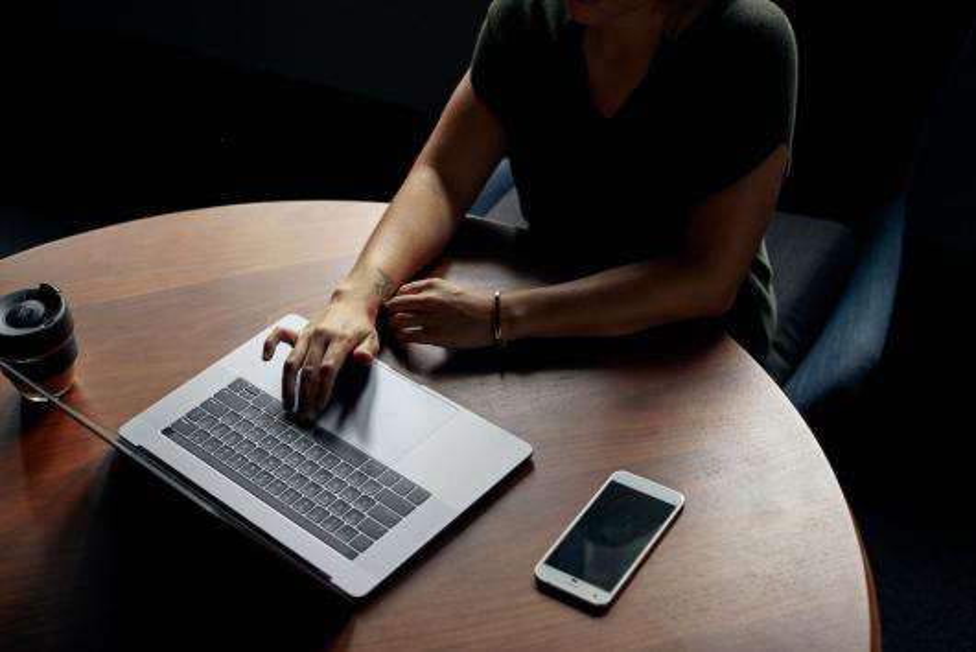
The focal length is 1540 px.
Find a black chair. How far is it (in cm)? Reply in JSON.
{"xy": [803, 293], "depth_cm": 193.7}
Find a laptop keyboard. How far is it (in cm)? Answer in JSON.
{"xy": [297, 468], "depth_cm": 137.9}
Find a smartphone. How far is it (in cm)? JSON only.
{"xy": [608, 540], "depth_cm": 133.0}
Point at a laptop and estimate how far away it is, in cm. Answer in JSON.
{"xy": [325, 466], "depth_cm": 138.0}
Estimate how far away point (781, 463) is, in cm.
140.8
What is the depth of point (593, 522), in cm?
134.4
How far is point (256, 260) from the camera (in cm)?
165.1
